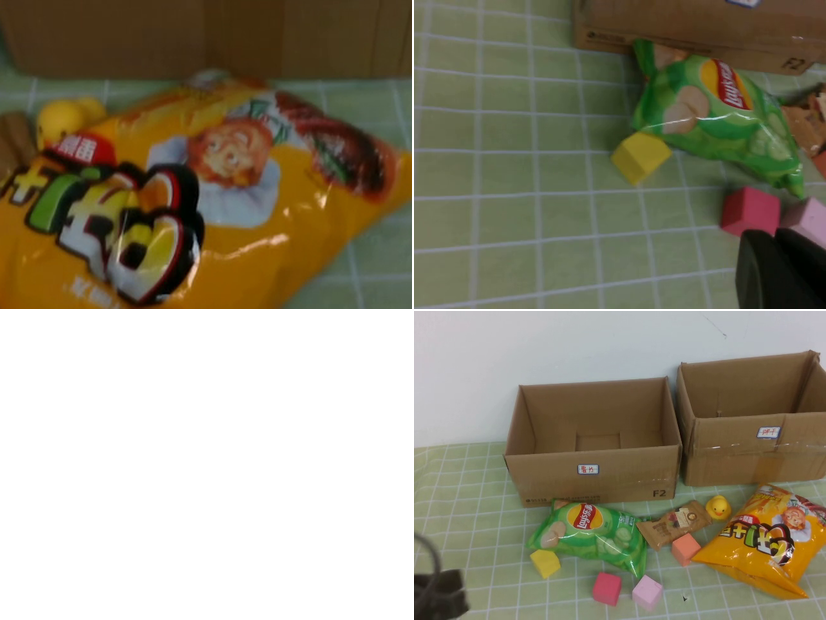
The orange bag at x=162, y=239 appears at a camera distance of 0.34 m.
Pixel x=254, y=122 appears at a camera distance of 0.38 m.
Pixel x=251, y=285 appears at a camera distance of 0.34 m.
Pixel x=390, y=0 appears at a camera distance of 0.46 m.
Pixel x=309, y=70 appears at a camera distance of 0.51 m.
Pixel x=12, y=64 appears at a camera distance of 0.53 m.
